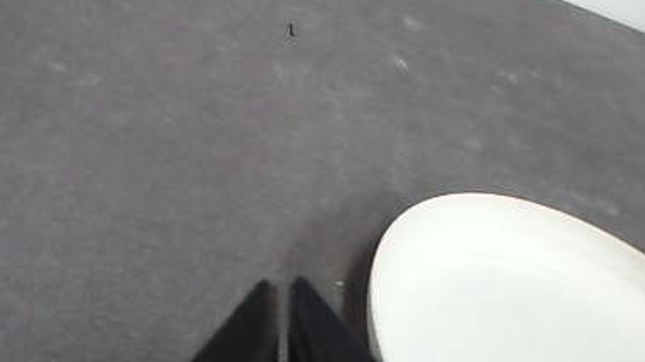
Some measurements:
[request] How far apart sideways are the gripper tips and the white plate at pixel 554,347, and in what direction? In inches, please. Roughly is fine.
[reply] 5 inches to the right to line up with the white plate at pixel 554,347.
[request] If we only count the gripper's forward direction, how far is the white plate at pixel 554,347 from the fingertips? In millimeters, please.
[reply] 173 millimeters from the fingertips.
